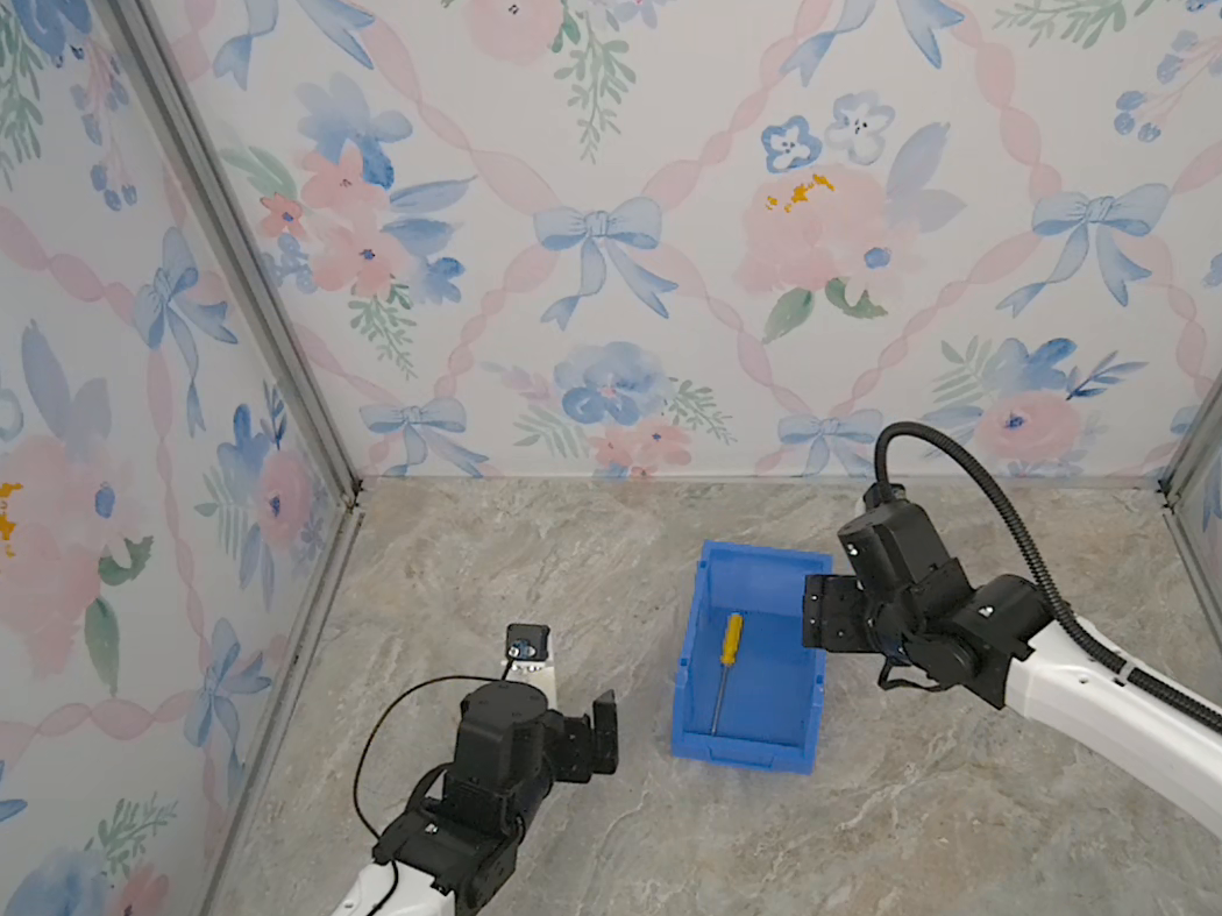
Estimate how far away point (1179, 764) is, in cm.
49.2
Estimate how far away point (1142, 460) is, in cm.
123.8
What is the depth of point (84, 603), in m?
0.739
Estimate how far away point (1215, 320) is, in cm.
105.7
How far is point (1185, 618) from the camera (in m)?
1.080
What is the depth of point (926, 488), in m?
1.226
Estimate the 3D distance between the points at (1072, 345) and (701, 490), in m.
0.513
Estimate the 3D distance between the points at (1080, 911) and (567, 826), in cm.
52.5
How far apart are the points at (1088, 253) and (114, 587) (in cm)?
106.0
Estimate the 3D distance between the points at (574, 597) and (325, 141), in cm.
56.4
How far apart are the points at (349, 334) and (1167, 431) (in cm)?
108.4
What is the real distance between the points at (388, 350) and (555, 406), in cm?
21.8
